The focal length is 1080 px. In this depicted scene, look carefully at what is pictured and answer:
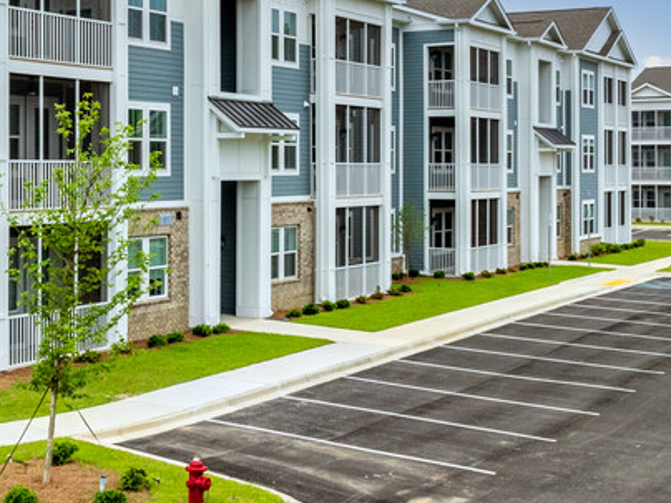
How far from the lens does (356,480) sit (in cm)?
1613

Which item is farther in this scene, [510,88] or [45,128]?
[510,88]

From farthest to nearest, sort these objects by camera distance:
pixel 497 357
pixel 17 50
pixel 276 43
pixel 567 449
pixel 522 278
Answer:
pixel 522 278 > pixel 276 43 > pixel 497 357 > pixel 17 50 > pixel 567 449

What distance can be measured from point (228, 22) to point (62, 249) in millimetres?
17634

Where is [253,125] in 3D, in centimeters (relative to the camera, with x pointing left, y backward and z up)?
(222, -2889, 340)

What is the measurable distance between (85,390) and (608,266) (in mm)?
33666

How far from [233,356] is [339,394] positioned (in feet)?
13.4

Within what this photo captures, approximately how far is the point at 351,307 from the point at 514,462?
680 inches

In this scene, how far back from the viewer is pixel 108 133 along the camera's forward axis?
47.7 feet

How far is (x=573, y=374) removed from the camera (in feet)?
81.9

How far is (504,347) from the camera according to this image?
2810 cm

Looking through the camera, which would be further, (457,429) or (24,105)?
(24,105)

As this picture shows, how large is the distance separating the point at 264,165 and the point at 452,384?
393 inches

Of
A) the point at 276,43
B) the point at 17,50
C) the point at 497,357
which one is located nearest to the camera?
the point at 17,50

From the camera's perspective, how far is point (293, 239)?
33.1m

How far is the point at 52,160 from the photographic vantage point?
945 inches

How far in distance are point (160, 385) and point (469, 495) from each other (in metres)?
8.33

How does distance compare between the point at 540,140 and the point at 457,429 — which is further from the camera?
the point at 540,140

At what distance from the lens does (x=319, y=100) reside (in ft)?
110

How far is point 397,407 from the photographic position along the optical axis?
2116cm

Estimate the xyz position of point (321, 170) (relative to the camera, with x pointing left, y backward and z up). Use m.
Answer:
(0.47, -33.67, 2.55)

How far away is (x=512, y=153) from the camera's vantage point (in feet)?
161

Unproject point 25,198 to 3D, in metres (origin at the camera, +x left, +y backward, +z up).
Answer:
(6.62, -22.52, 1.12)
